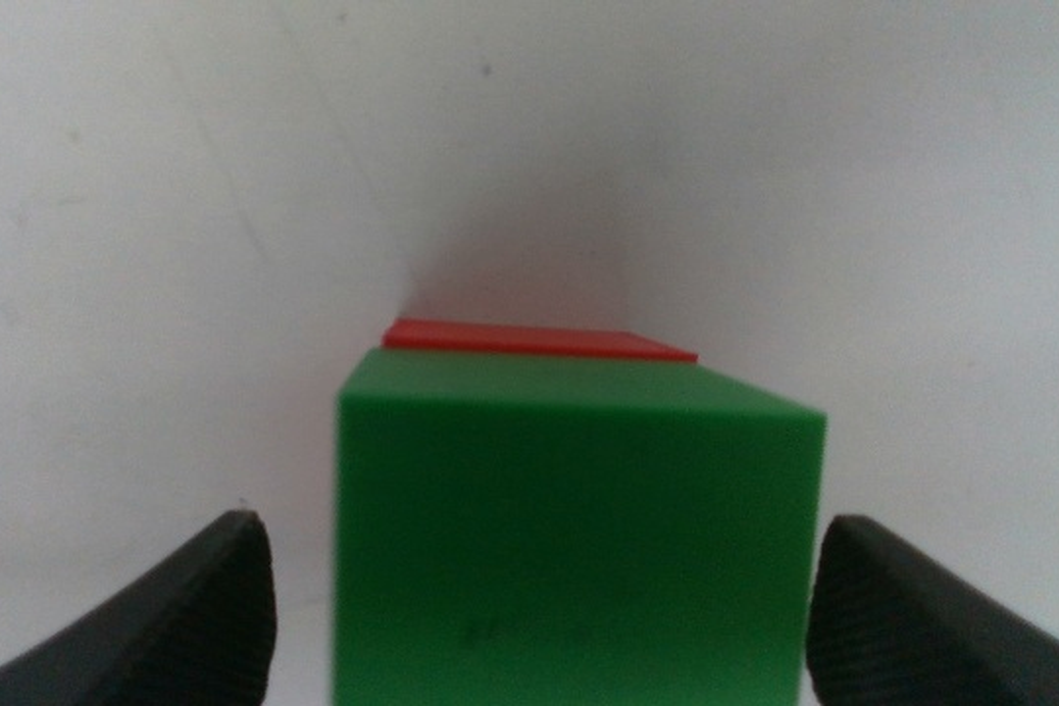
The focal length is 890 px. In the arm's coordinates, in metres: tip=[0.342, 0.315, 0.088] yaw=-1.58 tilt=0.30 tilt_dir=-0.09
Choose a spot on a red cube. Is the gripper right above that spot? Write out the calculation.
Red cube: at (536, 342)
Where the gripper would land: (538, 587)
Error right in the image ≈ 0.004 m
Error up in the image ≈ 0.031 m
Image right, in the arm's axes = (cos(yaw), sin(yaw)) = (cos(-1.58), sin(-1.58)) = (-0.009, -1.000)
Image up, in the arm's axes = (-sin(yaw), cos(yaw)) = (1.000, -0.009)
Move = error right × image right + error up × image up = 0.004 × (-0.009, -1.000) + 0.031 × (1.000, -0.009) = (0.031, -0.004) m
New position = tip + move = (0.342, 0.315) + (0.031, -0.004) = (0.373, 0.311) m
Length of the move = √(0.031² + (-0.004)²) = 0.031 m
Lined up (within 0.02 m)? 0.031 ≥ 0.02, so no
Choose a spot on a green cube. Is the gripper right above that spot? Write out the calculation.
Green cube: at (577, 520)
Where the gripper would land: (538, 587)
Error right in the image ≈ 0.003 m
Error up in the image ≈ 0.013 m
Image right, in the arm's axes = (cos(yaw), sin(yaw)) = (cos(-1.58), sin(-1.58)) = (-0.009, -1.000)
Image up, in the arm's axes = (-sin(yaw), cos(yaw)) = (1.000, -0.009)
Move = error right × image right + error up × image up = 0.003 × (-0.009, -1.000) + 0.013 × (1.000, -0.009) = (0.013, -0.003) m
New position = tip + move = (0.342, 0.315) + (0.013, -0.003) = (0.355, 0.312) m
Length of the move = √(0.013² + (-0.003)²) = 0.013 m
Lined up (within 0.02 m)? 0.013 < 0.02, so yes
